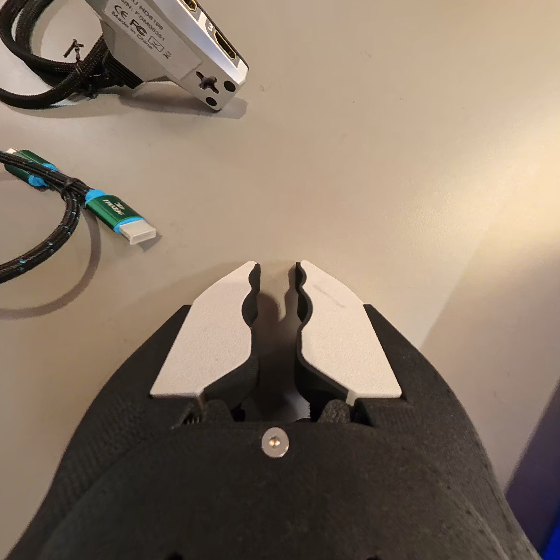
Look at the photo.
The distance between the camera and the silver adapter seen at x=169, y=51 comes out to 130 mm.
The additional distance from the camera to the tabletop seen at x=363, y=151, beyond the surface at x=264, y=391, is 25 mm.
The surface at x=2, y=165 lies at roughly 170 mm from the camera.
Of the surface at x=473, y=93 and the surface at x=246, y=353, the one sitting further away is the surface at x=473, y=93.
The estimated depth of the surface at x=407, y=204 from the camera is 152 mm.
